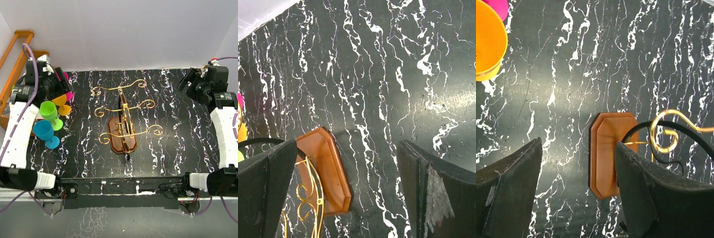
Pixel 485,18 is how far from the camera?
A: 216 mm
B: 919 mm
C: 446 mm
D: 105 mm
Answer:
A
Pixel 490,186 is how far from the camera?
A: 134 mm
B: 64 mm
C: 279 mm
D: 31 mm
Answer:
B
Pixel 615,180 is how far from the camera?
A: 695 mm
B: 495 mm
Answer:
B
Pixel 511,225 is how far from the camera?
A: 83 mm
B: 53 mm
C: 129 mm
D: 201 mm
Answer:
A
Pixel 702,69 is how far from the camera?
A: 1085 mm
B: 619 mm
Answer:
B
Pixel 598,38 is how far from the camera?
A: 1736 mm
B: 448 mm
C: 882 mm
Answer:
B
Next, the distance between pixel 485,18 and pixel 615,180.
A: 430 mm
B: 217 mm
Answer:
A
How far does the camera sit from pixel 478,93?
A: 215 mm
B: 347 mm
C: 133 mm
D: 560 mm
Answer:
B
